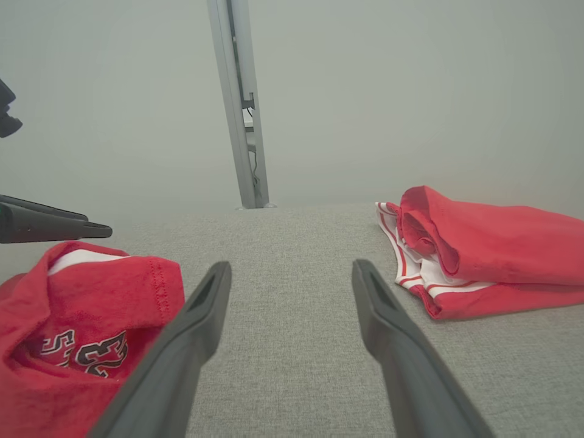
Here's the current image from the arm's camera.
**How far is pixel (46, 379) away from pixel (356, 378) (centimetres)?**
17.0 centimetres.

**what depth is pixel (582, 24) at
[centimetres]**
58.2 centimetres.

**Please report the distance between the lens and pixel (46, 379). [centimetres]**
13.1 centimetres.

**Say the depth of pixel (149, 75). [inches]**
25.5 inches.

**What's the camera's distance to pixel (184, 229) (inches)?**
15.6 inches.

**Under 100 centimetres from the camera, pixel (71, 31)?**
Yes.

